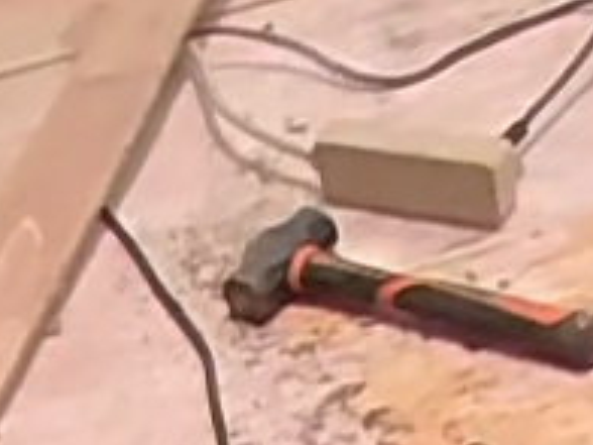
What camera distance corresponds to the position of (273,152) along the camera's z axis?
4.489 ft

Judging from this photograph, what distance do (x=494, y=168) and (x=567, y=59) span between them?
18.9 centimetres

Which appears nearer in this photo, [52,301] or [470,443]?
[470,443]

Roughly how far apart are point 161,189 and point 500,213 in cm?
26.9

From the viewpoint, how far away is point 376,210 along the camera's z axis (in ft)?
4.157

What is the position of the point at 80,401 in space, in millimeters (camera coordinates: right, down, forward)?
(-144, 120, 1141)

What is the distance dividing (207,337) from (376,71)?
1.315ft

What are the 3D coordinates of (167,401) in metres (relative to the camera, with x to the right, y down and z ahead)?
(-0.085, 0.119, 1.129)

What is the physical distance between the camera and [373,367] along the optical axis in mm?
1159

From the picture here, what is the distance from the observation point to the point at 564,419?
3.531 feet

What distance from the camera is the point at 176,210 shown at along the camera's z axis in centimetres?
132.2

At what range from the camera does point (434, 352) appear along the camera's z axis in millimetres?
1162

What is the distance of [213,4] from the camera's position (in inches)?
63.32

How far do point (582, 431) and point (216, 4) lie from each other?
69.2 centimetres

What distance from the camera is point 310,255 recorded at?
1213 millimetres

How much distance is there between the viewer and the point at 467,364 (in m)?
1.144

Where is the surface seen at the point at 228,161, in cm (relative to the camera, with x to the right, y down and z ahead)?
(-5.4, -4.8, 137.1)

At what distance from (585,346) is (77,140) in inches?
16.55

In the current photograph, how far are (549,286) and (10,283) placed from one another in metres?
0.379
